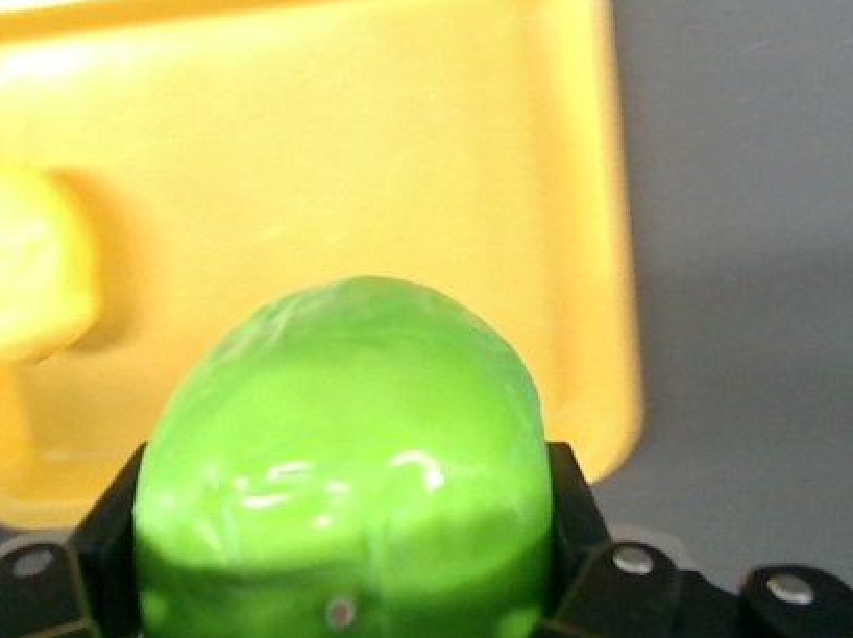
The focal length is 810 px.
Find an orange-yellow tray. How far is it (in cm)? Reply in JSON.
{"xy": [276, 117], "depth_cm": 38.9}
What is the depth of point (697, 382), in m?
0.40
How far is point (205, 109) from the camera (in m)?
0.39
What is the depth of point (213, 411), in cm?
13.2
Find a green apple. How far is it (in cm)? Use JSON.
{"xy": [347, 497], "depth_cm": 12.0}
